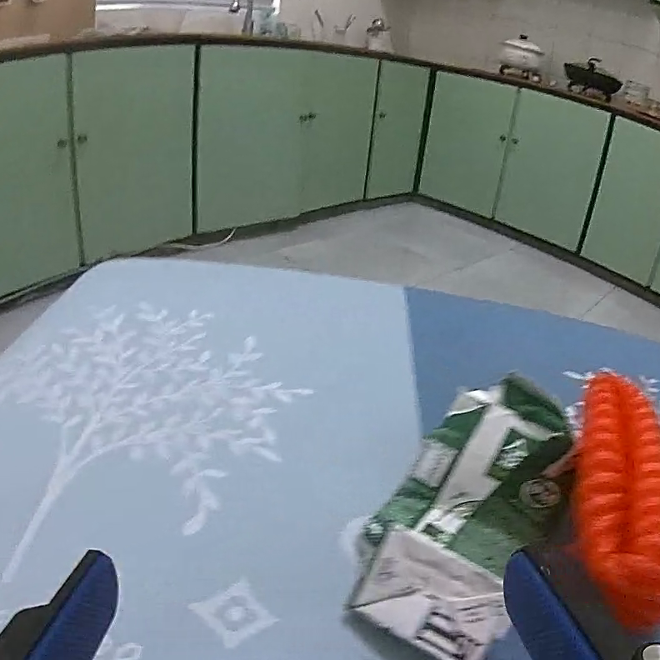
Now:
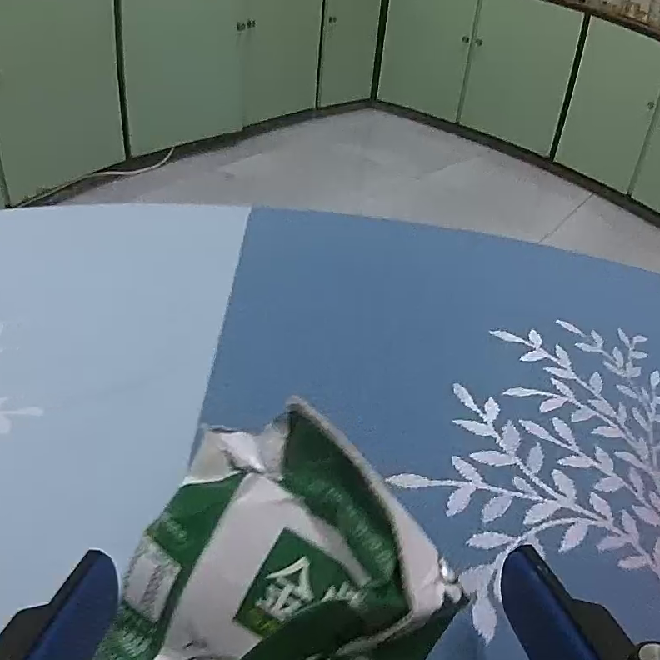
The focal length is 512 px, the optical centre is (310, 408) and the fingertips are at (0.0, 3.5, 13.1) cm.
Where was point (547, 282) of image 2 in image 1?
[598, 346]
